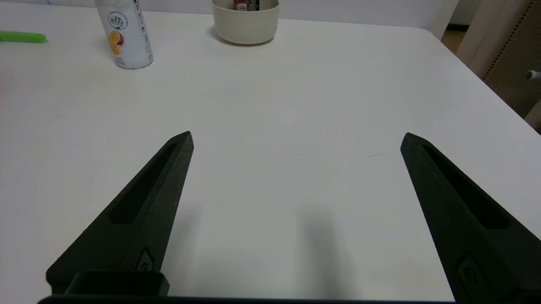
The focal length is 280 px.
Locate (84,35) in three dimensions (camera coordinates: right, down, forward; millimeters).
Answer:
(-325, -208, 472)

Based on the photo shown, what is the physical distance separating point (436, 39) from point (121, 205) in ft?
2.189

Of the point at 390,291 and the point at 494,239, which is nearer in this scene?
the point at 494,239

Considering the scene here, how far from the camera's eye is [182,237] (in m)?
0.197

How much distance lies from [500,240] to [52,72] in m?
0.485

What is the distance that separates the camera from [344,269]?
0.611ft

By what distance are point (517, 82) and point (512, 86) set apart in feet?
0.081

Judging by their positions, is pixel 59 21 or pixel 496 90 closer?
pixel 59 21

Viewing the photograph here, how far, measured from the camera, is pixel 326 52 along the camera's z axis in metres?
0.470

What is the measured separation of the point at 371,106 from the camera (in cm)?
35.3

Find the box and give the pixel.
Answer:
(246, 4)

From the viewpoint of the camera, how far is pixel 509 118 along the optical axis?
0.355 m

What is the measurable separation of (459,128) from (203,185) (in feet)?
0.994

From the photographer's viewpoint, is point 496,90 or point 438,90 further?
point 496,90

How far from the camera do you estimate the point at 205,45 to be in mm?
463

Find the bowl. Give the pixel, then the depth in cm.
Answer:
(245, 26), 43.4 cm

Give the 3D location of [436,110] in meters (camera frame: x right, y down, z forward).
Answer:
(0.213, -0.059, 0.356)

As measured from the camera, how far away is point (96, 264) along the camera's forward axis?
0.216 ft

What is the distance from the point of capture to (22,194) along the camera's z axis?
21.5 cm
